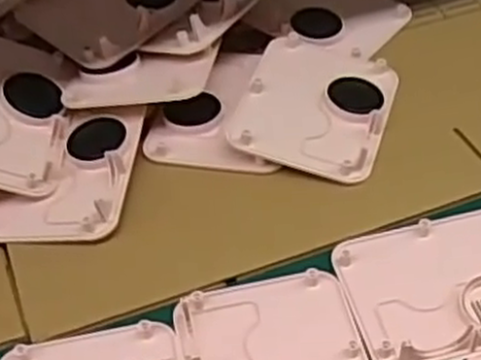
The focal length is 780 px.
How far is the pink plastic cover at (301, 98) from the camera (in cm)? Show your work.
Endpoints: (239, 99), (381, 142)
Actual span ≈ 10.1 cm
Apparent span = √((381 − 239)² + (142 − 99)²) = 148 px
Distance = focal length × actual span ÷ apparent span = 780 × 10.1 ÷ 148 = 53.2 cm
